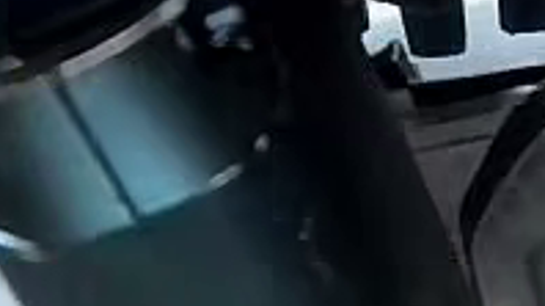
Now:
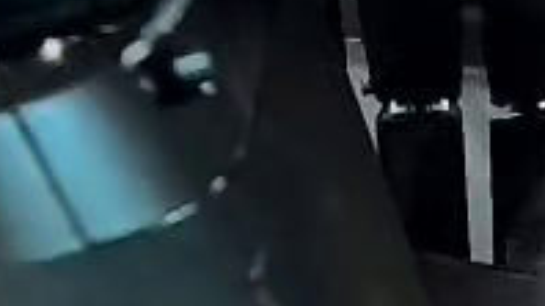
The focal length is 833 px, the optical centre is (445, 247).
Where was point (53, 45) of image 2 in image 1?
moved
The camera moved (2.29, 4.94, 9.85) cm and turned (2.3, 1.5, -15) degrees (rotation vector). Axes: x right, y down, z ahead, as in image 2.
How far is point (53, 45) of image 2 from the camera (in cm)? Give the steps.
In image 1: it moved, so can't triangulate
Depth ~ 5.5 cm
